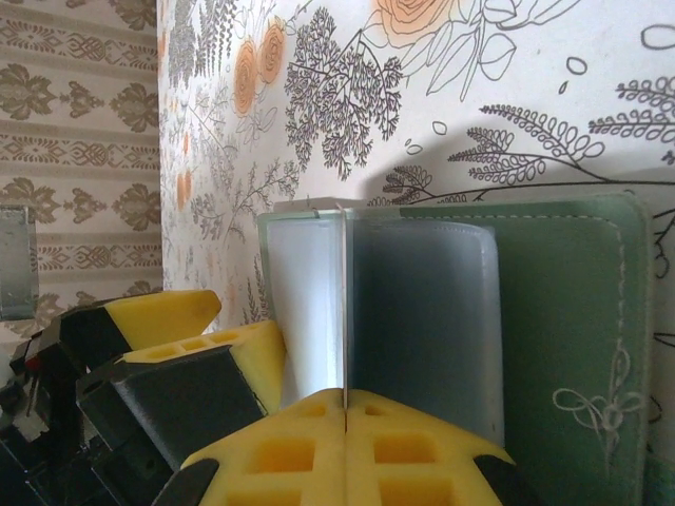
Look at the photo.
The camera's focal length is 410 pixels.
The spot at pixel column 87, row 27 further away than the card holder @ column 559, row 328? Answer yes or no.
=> Yes.
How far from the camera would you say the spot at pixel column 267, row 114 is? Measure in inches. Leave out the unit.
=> 8.0
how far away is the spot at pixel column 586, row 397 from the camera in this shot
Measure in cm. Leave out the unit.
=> 7.0
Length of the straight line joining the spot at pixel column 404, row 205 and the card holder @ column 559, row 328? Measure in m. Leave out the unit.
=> 0.054
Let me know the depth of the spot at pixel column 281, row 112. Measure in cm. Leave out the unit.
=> 18.8
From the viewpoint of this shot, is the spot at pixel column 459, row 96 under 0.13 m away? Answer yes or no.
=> Yes.
